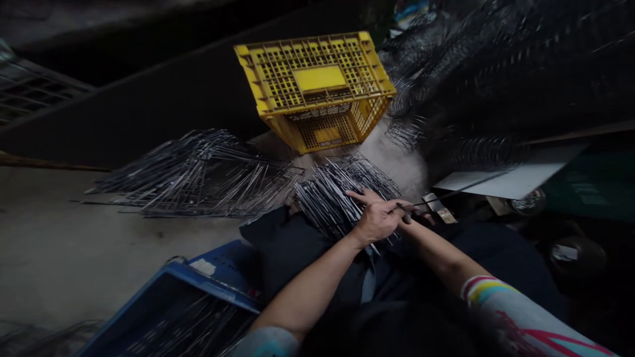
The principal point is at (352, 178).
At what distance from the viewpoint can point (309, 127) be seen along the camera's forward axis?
0.806 meters

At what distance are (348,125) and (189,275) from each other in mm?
960

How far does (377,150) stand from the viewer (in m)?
0.871

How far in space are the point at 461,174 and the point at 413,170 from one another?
22.9 cm

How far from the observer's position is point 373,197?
45.7 cm

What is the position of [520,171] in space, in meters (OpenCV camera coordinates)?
(0.658, -0.036, 0.609)

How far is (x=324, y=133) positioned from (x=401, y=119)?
425 mm

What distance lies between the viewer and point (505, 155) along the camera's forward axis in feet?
2.098

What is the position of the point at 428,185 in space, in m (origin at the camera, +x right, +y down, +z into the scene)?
(0.439, 0.054, 0.889)

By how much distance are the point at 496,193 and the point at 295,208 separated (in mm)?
862

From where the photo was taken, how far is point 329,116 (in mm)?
823

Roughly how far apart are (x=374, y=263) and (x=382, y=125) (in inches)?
32.28

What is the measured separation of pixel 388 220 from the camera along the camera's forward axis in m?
0.252

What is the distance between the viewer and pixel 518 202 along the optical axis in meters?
0.676

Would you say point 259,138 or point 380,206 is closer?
point 380,206

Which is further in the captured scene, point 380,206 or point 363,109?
point 363,109

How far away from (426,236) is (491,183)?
1.627 feet

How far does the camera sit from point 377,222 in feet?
0.822

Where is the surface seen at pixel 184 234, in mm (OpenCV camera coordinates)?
(-818, 361, 757)

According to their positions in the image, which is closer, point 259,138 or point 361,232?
point 361,232

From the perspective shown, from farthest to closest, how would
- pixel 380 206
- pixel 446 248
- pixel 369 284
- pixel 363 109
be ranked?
pixel 363 109 → pixel 369 284 → pixel 446 248 → pixel 380 206

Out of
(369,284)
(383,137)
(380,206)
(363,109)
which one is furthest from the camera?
(383,137)

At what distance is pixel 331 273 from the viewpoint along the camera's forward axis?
0.256m
